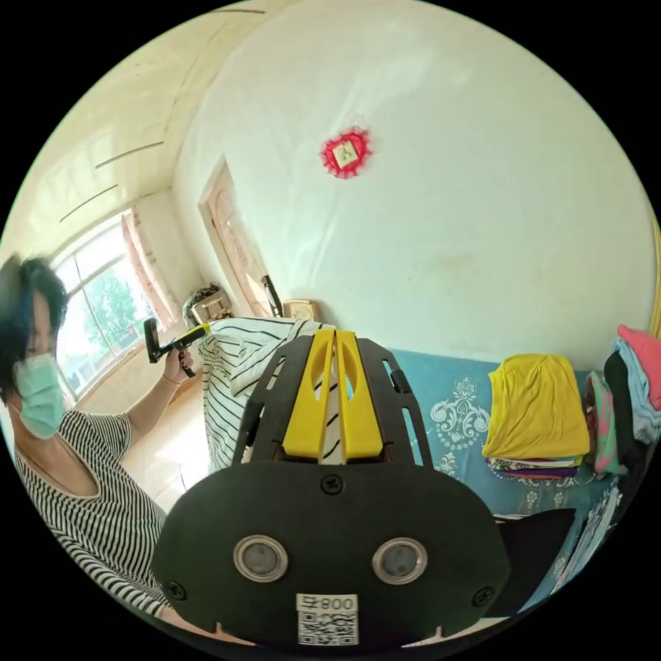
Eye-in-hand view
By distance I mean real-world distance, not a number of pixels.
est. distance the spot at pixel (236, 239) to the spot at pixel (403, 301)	227 centimeters
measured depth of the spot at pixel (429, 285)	103 centimeters
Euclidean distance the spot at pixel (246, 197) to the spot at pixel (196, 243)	221 centimeters
